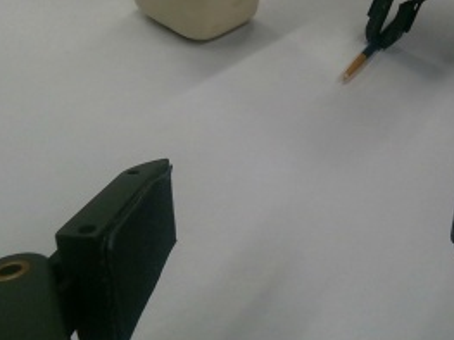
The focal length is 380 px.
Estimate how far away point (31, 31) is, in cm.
26.7
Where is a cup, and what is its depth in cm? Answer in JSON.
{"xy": [199, 0], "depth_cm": 26.0}
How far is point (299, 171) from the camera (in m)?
0.222
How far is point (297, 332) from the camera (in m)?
0.162
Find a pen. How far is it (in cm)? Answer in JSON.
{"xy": [354, 64], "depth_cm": 29.8}
